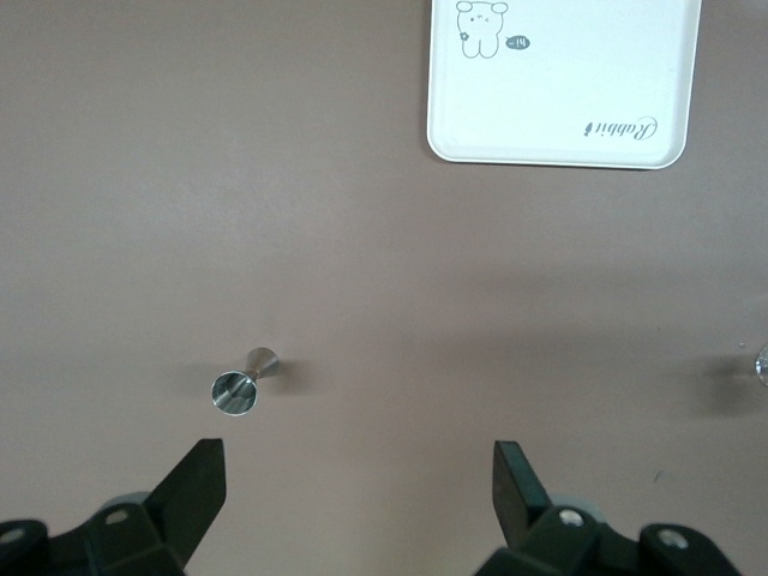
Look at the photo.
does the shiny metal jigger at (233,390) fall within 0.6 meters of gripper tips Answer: Yes
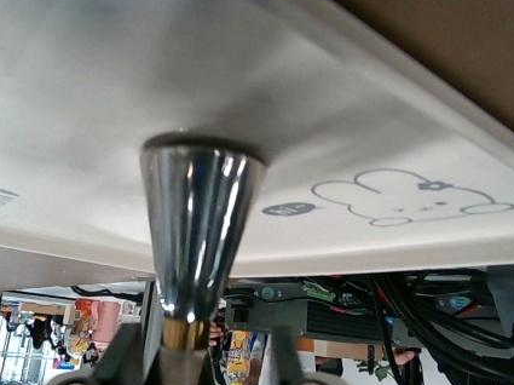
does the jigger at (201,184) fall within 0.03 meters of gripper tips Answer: No
